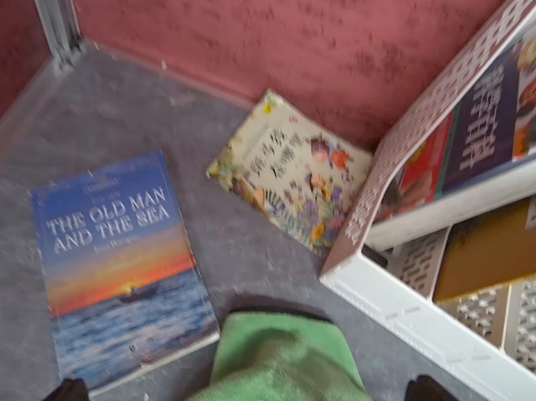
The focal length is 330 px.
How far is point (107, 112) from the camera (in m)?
0.436
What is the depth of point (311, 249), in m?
0.416
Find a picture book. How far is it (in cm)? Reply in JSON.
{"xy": [128, 295], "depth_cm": 33.4}
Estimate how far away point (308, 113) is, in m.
0.521
